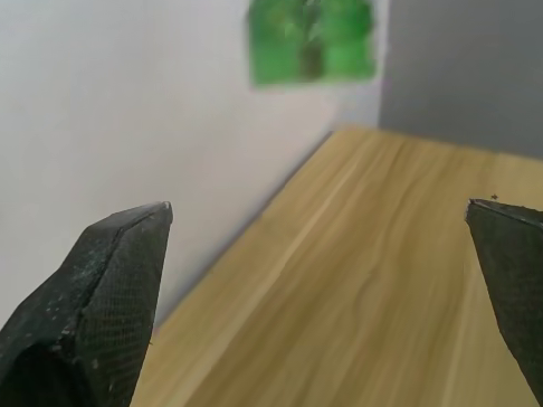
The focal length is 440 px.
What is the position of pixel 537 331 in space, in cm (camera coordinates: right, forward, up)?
(4.6, 7.6, -2.2)

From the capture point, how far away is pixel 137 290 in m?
0.081

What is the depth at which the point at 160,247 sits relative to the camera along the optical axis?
0.312ft

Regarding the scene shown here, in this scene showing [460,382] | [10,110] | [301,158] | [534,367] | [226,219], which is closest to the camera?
[534,367]

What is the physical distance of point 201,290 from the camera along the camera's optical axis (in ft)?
1.146

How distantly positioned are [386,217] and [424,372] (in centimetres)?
15.9

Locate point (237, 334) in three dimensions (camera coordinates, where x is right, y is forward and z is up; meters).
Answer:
(-0.024, 0.311, -0.090)

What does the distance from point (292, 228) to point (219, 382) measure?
0.158m

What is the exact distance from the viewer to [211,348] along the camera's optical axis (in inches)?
12.00

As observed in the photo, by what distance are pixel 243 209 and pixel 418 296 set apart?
6.68 inches

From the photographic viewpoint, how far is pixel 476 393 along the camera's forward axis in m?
0.259

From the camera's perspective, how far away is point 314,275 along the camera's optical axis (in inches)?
13.88

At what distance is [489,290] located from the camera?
94 mm

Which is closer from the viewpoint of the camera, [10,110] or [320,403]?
[10,110]

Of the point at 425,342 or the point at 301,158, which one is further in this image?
the point at 301,158

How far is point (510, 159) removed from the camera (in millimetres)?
468

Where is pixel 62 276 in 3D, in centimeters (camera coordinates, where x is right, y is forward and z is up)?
(-3.2, 6.9, -1.1)

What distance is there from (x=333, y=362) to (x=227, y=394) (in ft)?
0.225

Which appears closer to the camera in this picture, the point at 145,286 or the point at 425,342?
the point at 145,286

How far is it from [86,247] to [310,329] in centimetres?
25.5

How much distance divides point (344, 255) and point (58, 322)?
32.0 cm

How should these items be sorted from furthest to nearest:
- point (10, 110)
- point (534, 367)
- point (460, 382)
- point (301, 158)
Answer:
point (301, 158) > point (460, 382) > point (10, 110) > point (534, 367)

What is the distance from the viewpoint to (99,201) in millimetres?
256
